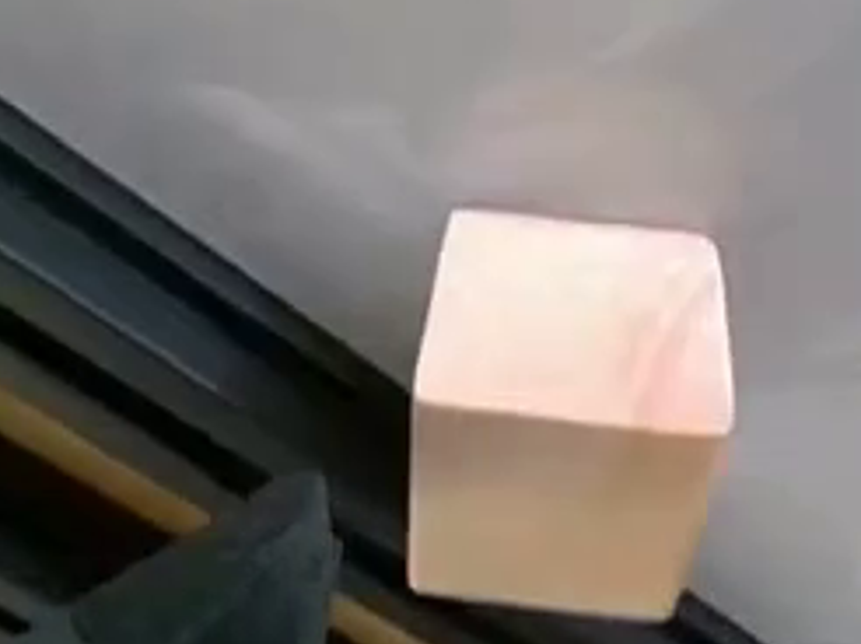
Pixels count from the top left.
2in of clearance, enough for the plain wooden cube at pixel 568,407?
Yes.
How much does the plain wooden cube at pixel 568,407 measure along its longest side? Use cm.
~4.1cm.
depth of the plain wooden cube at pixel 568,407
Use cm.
~10.5cm.
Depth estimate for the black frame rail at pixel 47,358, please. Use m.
~0.130m.
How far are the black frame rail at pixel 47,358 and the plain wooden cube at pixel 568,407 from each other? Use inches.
~2.5in.
